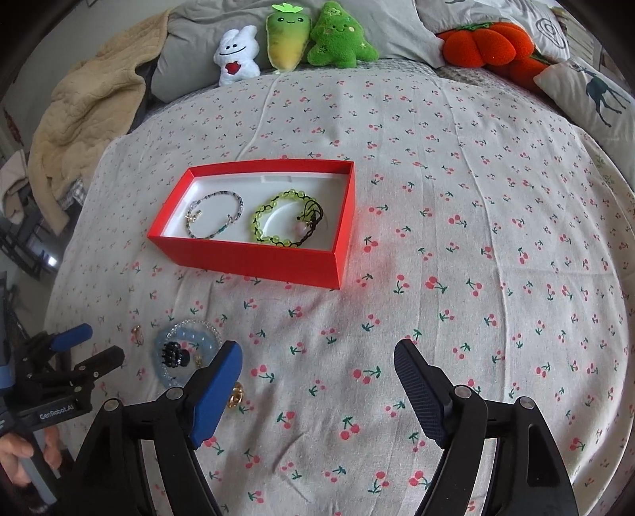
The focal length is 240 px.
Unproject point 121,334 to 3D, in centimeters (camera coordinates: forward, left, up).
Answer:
(20.2, 22.0, -6.2)

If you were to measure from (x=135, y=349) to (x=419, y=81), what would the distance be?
56.2 cm

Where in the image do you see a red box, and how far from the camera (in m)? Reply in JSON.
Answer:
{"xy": [254, 260], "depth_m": 0.179}

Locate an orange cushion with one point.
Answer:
[492, 45]

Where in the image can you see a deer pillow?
(595, 95)

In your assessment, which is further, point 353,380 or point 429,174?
point 429,174

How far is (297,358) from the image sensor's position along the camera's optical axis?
0.173 m

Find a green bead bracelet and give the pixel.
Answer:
[277, 220]

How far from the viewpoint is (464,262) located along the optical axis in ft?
0.602

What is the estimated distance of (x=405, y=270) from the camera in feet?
0.628

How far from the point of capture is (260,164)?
0.203 meters

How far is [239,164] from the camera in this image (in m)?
0.207

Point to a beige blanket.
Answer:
[87, 115]

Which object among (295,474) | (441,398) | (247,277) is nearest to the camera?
(441,398)

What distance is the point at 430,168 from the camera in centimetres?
23.7

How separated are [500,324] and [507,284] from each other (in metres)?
0.039

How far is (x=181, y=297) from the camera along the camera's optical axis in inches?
8.29

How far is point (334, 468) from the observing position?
0.412ft

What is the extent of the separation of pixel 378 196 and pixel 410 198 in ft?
0.104

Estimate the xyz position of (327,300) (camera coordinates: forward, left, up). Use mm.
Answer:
(192, -7, -17)

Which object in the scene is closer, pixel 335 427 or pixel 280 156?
pixel 335 427

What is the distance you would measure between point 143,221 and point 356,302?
12.16 inches

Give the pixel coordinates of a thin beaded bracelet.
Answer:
[216,218]
